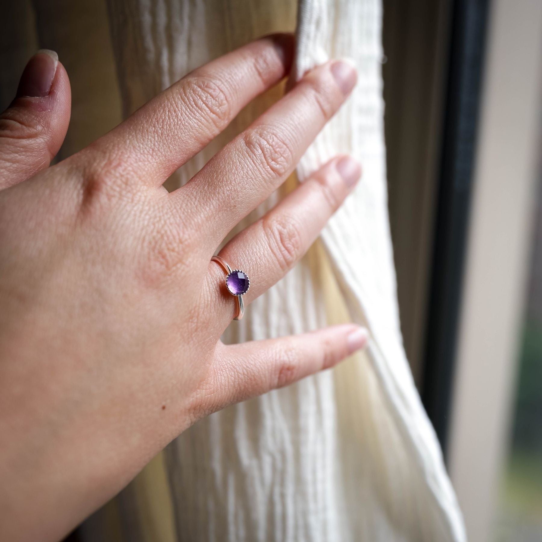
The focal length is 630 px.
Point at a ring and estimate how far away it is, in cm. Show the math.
Pixel: (235, 284)
Opposite edges: (219, 256), (242, 317)
Apparent span = √((242 - 219)² + (317 - 256)²) = 65 px
True span ≈ 2.0 cm
Depth = focal length · true span / apparent span = 630 · 2.0 / 65 = 19.4 cm
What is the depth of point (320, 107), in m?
0.200
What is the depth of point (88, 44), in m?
0.230
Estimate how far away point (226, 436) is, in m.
0.220
